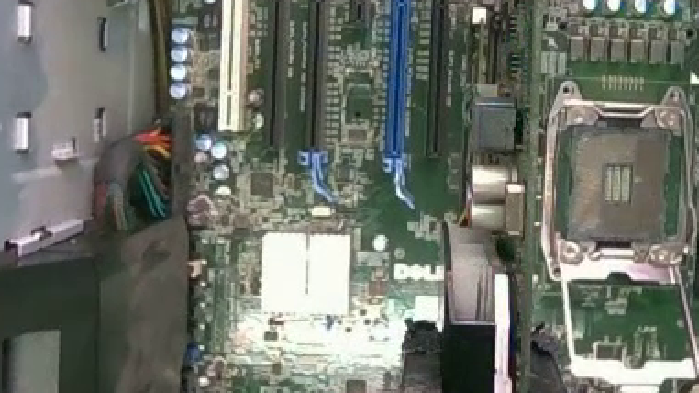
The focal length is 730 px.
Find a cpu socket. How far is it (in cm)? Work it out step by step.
Position in the image: (617, 191)
Edge pixels: (617, 271), (620, 102)
Size in the image = √((620 − 617)² + (271 − 102)²) = 169 px
True size ≈ 8.6 cm
Depth = focal length × true size ÷ size in the image = 730 × 8.6 ÷ 169 = 37.1 cm
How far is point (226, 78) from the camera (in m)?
0.35
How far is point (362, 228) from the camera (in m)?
0.37
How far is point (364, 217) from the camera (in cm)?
37.0
